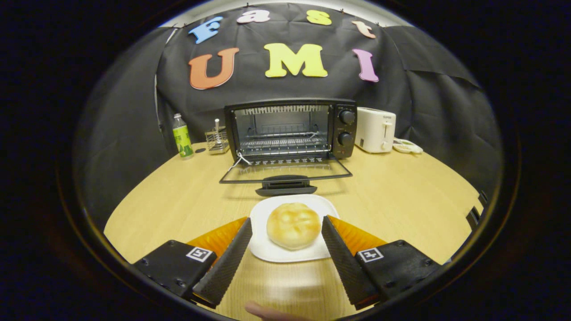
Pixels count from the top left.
Operator: Depth check: which is nearer the camera, the counter at 401,196 or the white plate at 267,250?
A: the white plate B: the counter
Robot: A
Operator: Please compare the toaster at 375,129 and the oven at 289,129 and say which is nearer to the camera.
A: the toaster B: the oven
Robot: A
Operator: Range to the bun at 293,225?
A: 15.4 cm B: 27.8 cm C: 91.1 cm D: 50.3 cm
Robot: A
Operator: From the camera, how far is the point at 295,118?
A: 86.6 cm B: 52.6 cm C: 234.6 cm D: 142.5 cm
Robot: B
Operator: I want to know how far the point at 313,64 is from the camera.
A: 61.3 cm B: 86.3 cm
Robot: A
